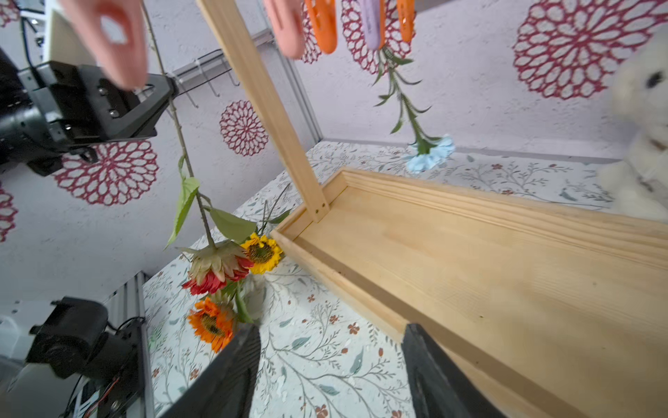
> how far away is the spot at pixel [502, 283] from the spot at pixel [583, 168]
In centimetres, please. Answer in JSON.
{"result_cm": 25.7}
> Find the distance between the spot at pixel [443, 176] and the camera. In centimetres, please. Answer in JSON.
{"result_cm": 49.6}
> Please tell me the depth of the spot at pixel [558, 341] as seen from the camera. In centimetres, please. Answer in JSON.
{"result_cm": 24.1}
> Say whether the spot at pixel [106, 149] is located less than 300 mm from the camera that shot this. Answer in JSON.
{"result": false}
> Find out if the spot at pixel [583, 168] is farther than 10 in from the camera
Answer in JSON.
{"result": true}
